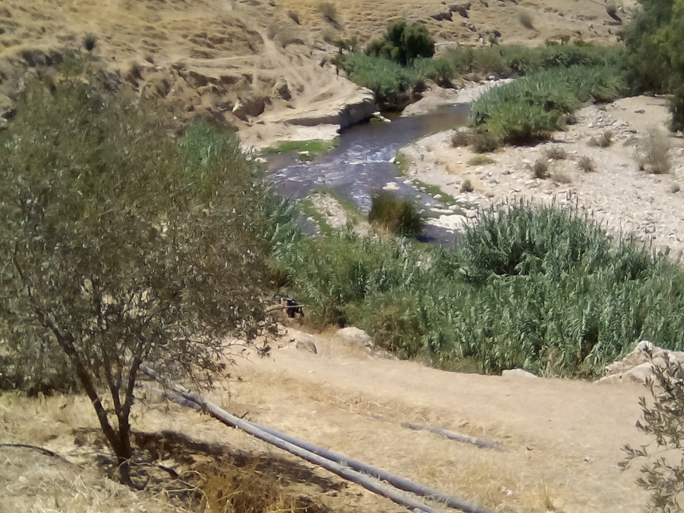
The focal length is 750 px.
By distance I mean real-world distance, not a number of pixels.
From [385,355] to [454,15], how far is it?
4294 centimetres

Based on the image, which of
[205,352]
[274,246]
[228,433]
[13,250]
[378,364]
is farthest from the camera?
[274,246]

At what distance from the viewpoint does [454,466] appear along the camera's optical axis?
239 inches

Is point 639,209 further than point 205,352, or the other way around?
point 639,209

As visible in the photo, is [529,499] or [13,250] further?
[529,499]

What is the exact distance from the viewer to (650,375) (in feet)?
25.3

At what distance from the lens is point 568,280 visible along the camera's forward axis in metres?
11.2

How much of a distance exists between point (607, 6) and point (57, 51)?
4868cm

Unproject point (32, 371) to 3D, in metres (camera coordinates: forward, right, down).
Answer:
(4.77, -1.94, 0.72)

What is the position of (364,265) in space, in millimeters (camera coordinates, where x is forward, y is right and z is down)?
(12174, 358, 139)

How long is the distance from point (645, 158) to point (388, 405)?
15.4 m

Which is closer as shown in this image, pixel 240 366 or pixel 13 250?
pixel 13 250

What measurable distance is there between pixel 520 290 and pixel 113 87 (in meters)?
15.7

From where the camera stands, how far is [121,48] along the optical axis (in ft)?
89.3

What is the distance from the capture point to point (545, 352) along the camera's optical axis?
9.73m

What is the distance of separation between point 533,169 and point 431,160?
387 centimetres

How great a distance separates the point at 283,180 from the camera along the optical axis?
21579mm

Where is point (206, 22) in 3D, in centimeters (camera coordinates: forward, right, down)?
(3229, -576, -996)

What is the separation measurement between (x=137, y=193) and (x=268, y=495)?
7.39 feet

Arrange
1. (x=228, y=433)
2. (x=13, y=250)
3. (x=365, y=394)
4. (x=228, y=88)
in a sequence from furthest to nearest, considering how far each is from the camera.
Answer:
1. (x=228, y=88)
2. (x=365, y=394)
3. (x=228, y=433)
4. (x=13, y=250)

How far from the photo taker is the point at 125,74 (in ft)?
84.6

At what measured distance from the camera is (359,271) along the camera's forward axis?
12065 mm

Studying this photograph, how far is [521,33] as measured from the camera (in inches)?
1975
